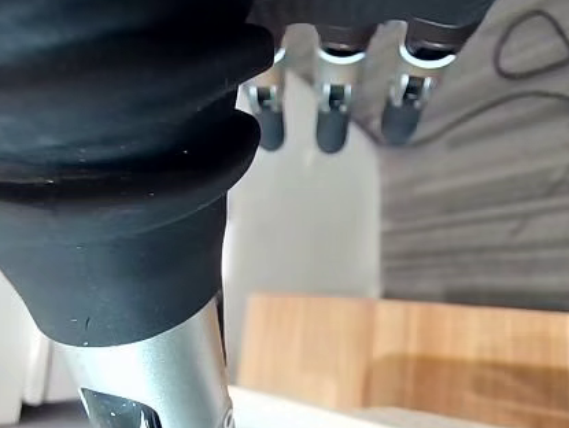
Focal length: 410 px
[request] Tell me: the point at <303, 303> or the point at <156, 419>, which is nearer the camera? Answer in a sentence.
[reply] When the point at <303, 303> and the point at <156, 419> are compared by distance to the camera, the closer is the point at <156, 419>.
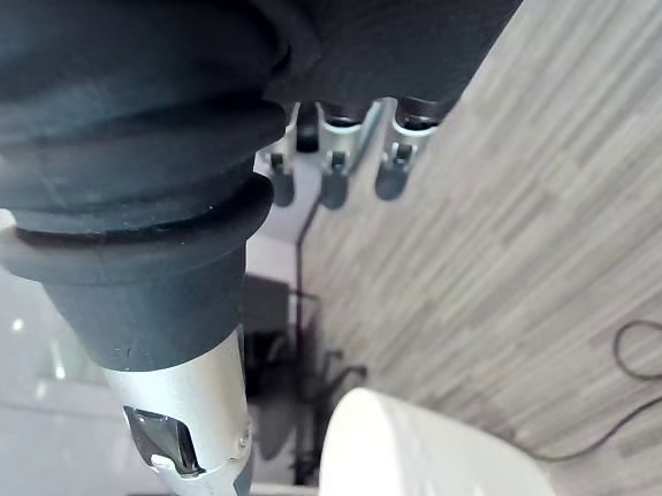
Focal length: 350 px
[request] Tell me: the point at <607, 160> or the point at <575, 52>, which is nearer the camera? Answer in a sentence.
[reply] When the point at <607, 160> and the point at <575, 52> are compared by distance to the camera, the closer is the point at <607, 160>.
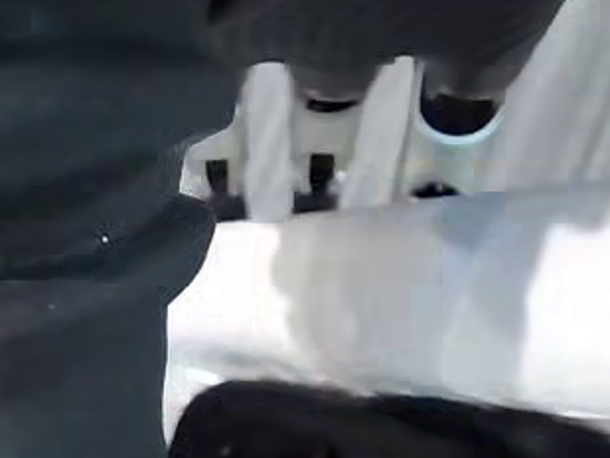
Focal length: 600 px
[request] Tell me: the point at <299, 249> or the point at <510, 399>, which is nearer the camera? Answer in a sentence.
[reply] When the point at <299, 249> and the point at <510, 399> are compared by distance to the camera, the closer is the point at <510, 399>.
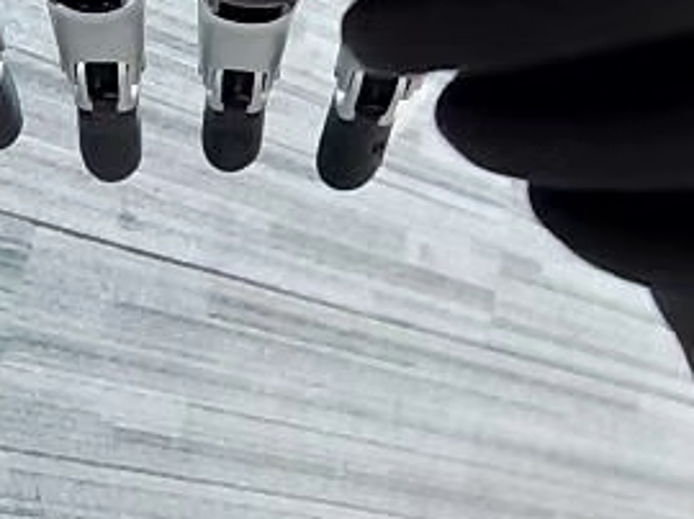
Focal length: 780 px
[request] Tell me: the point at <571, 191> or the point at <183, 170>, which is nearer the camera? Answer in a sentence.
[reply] When the point at <571, 191> and the point at <183, 170> are compared by distance to the camera, the closer is the point at <571, 191>.
